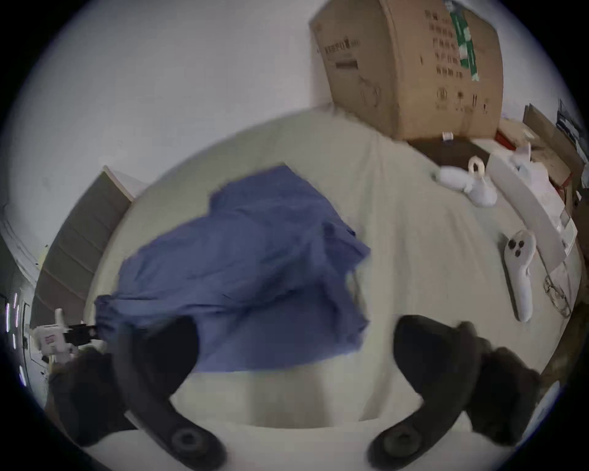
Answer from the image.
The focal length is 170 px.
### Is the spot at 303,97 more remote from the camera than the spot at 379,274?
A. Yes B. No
A. Yes

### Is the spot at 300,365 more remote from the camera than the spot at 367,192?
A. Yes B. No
B. No

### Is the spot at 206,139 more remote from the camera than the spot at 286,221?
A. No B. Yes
B. Yes

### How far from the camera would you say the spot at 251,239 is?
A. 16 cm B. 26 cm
B. 26 cm

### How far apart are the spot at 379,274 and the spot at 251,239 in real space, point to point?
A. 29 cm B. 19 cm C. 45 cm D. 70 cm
B. 19 cm

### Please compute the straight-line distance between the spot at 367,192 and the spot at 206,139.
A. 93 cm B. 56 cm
A. 93 cm

